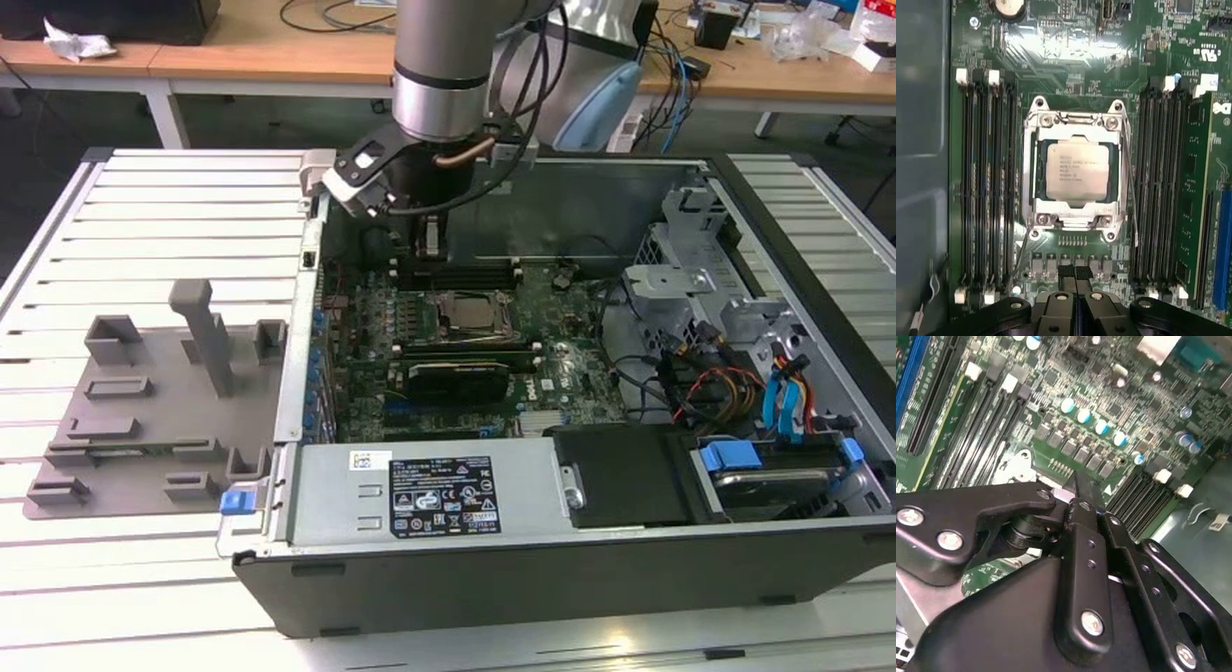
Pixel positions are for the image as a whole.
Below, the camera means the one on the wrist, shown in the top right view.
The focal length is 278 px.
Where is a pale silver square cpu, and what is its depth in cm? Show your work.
Position in the image: (1077, 171)
Opposite edges: (1077, 138), (1077, 206)
Apparent size = 206 - 138 = 68 px
Actual size ≈ 4.8 cm
Distance from the camera = focal length × actual size / apparent size = 278 × 4.8 / 68 = 19.6 cm
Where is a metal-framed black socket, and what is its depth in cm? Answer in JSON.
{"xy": [1032, 175], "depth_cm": 19.9}
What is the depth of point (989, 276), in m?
0.20
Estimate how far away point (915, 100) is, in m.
0.15
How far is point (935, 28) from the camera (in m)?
0.17
